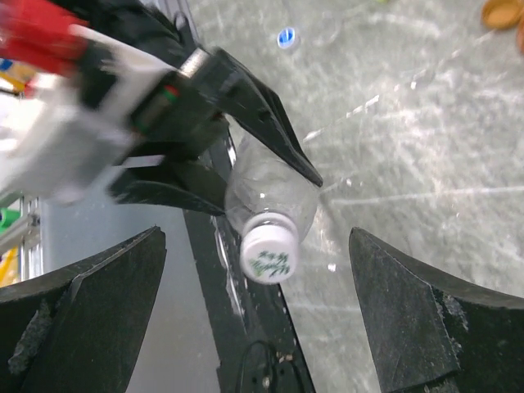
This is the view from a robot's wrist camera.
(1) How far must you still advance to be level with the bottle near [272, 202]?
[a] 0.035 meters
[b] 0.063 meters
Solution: a
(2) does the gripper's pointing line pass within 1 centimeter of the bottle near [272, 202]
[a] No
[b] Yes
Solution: a
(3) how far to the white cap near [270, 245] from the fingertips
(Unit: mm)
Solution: 12 millimeters.
